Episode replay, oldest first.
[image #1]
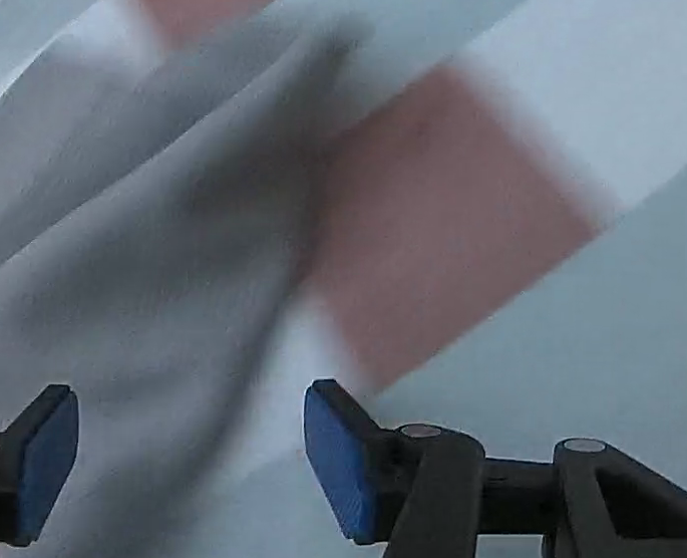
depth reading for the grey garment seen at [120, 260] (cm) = 22
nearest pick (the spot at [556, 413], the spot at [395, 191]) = spot at [556, 413]
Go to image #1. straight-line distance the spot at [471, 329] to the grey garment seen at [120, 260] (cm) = 10
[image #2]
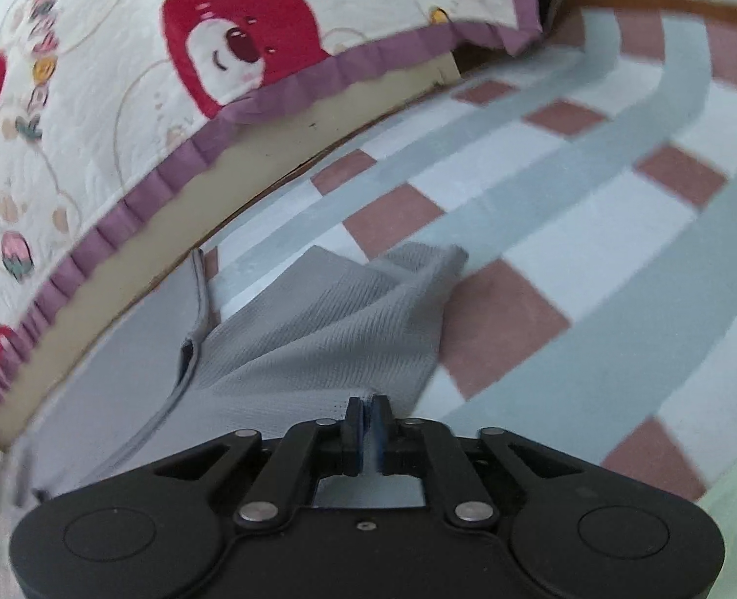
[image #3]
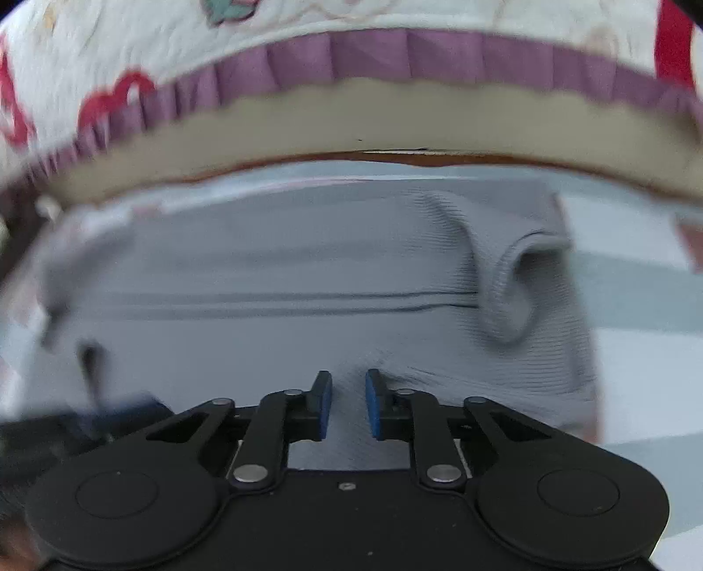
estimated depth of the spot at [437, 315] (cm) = 17
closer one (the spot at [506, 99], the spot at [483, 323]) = spot at [483, 323]
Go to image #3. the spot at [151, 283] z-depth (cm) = 24
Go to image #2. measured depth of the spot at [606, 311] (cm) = 20
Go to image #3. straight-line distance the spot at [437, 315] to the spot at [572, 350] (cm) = 8
